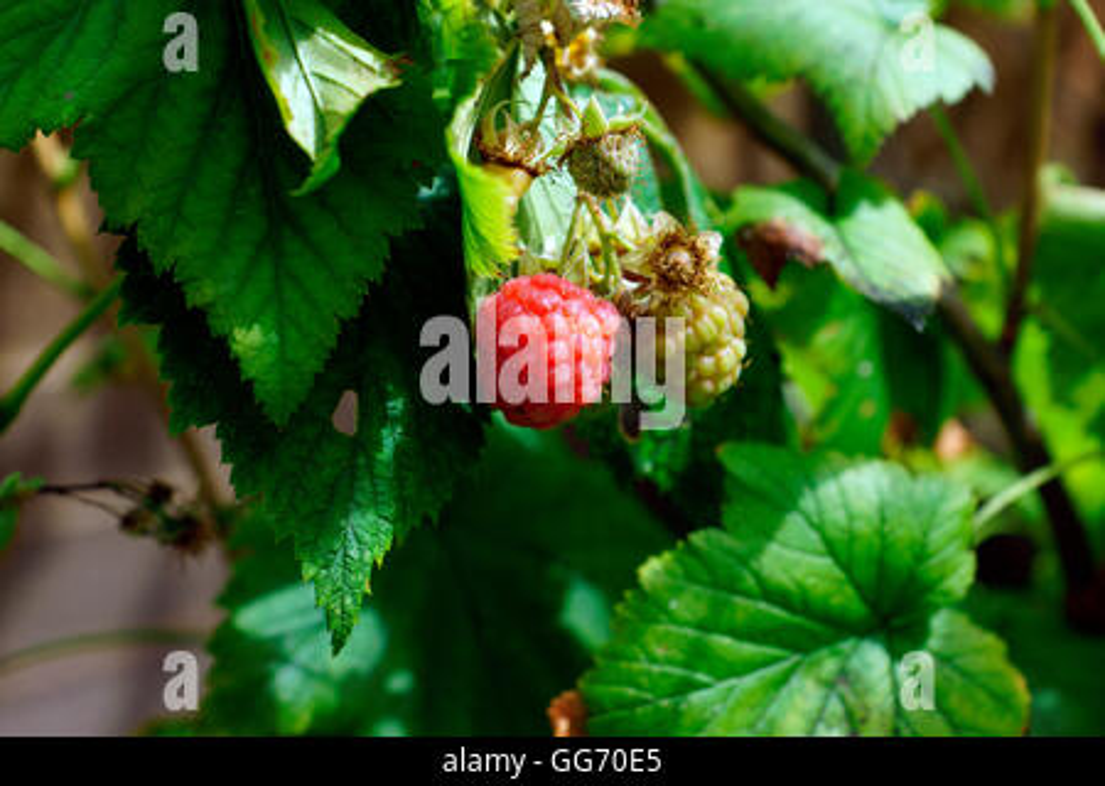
Length of the unripe green raspberry near (691, 300) (longest side)?
1: 2.5 cm
2: 3.6 cm
Answer: 1
the unripe green raspberry near (691, 300), width
Answer: 1.4 cm
Set the gripper width for the ripe red raspberry near (561, 342): how wide is it?
1: 8.1 cm
2: 3.9 cm
3: 1.9 cm
Answer: 3
What depth does the camera see the fruit stem near (605, 249) at?
1: 13.4 cm
2: 20.6 cm
3: 8.7 cm
Answer: 2
How far off is the unripe green raspberry near (691, 300) from whoever took this picture?
1: 99.7 cm
2: 58.7 cm
3: 34.5 cm
4: 20.3 cm
Answer: 4
